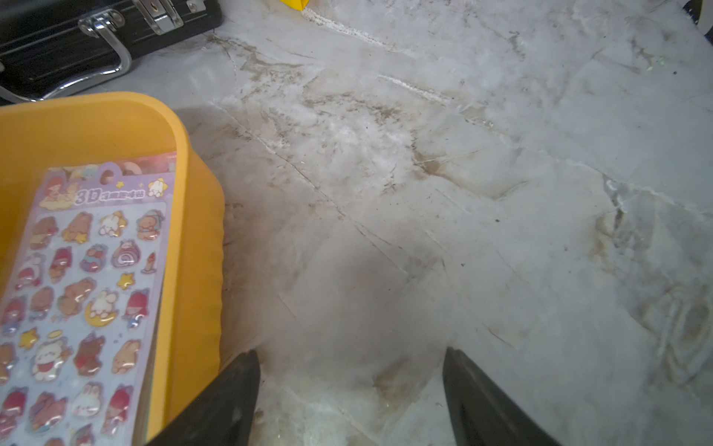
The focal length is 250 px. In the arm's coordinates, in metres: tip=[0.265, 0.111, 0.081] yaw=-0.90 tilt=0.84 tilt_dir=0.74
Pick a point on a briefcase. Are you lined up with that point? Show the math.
Briefcase: pixel (58, 41)
Going straight down, the gripper lands at: (361, 349)
Offset right in the image ≈ -0.257 m
Offset up in the image ≈ 0.225 m
Image right, in the arm's axes = (cos(yaw), sin(yaw)) = (cos(-0.90), sin(-0.90)) = (0.622, -0.783)
Image up, in the arm's axes = (-sin(yaw), cos(yaw)) = (0.783, 0.622)
Move = offset right × image right + offset up × image up = -0.257 × (0.622, -0.783) + 0.225 × (0.783, 0.622) = (0.016, 0.341) m
New position = tip + move = (0.265, 0.111) + (0.016, 0.341) = (0.281, 0.452) m
Distance to move = √(0.016² + 0.341²) = 0.341 m
Lined up (within 0.02 m)? 0.341 ≥ 0.02, so no
